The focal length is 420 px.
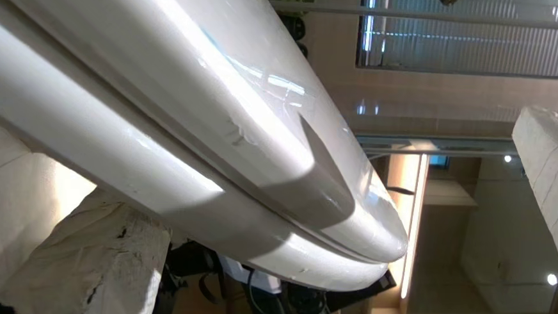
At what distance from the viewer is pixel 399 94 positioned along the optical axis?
1.551 m

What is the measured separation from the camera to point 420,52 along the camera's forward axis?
1.555m

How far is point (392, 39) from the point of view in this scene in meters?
1.539

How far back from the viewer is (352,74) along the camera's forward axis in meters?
1.536

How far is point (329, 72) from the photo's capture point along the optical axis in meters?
1.540

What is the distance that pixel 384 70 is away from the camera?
1.545 m

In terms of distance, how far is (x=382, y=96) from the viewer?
1548 mm

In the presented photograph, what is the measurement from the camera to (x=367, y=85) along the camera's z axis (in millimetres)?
1541
